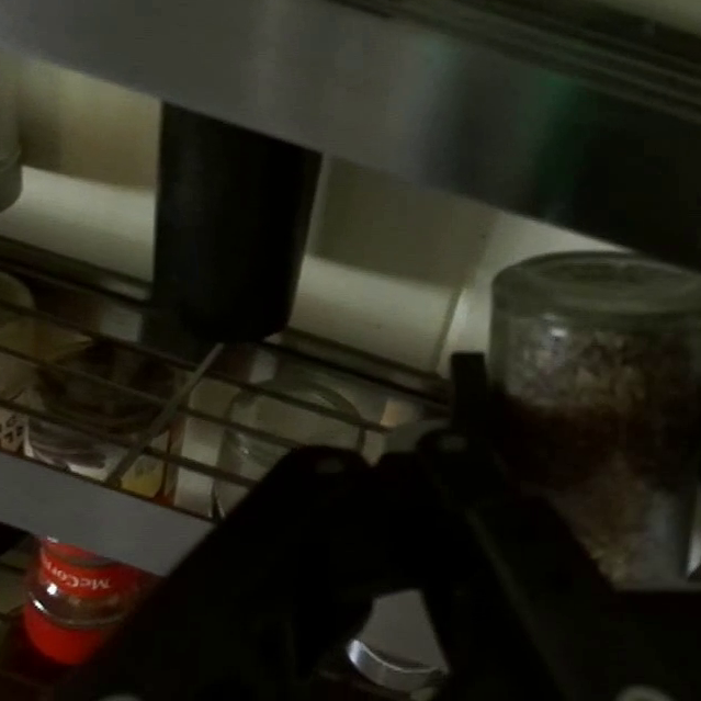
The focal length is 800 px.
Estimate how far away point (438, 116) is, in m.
0.131
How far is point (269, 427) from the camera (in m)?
0.235
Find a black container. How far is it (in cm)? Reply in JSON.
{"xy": [236, 194], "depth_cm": 18.5}
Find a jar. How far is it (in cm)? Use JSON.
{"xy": [606, 351], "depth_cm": 13.5}
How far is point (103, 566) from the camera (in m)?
0.253
